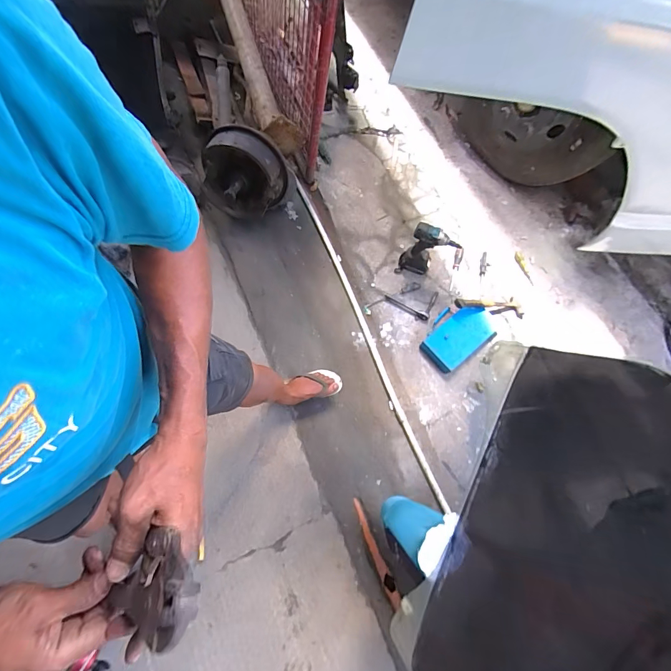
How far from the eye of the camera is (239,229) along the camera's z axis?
149.3cm

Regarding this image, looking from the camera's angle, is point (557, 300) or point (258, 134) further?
point (557, 300)

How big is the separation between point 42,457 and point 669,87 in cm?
179.3

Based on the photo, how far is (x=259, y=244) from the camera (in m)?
1.488

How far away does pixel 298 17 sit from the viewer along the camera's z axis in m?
1.289

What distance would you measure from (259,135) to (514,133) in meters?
1.017

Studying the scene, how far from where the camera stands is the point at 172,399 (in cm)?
33.6

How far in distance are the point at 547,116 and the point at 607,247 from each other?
0.632m

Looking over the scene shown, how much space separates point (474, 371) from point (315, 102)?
1131 mm

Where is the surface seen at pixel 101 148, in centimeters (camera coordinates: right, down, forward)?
(-11.9, -9.5, 17.9)

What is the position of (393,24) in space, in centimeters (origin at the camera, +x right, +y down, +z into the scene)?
(28.8, -159.2, 189.5)

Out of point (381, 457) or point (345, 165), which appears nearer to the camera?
point (381, 457)

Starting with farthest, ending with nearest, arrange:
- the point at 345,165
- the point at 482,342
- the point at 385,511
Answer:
the point at 345,165
the point at 482,342
the point at 385,511

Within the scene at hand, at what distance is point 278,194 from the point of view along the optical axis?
4.682 ft

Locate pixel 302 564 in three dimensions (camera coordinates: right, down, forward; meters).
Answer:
(-0.107, 0.710, 1.194)

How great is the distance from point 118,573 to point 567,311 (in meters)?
1.694

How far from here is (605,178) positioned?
4.786 ft

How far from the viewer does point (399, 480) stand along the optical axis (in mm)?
1290

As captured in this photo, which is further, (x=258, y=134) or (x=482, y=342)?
(x=482, y=342)

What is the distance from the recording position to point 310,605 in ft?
3.818

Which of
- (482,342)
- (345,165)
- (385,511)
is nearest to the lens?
(385,511)

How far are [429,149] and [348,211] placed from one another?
510 mm

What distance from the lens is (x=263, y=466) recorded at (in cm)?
127.2
